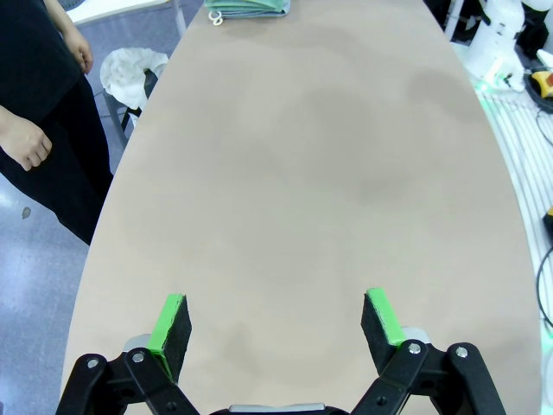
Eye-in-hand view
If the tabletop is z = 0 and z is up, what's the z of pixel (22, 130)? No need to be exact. Around 3 centimeters
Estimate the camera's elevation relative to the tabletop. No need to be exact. Around 33 centimeters
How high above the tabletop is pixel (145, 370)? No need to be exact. Around 24 centimeters
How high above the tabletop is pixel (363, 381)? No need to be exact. Around 0 centimeters
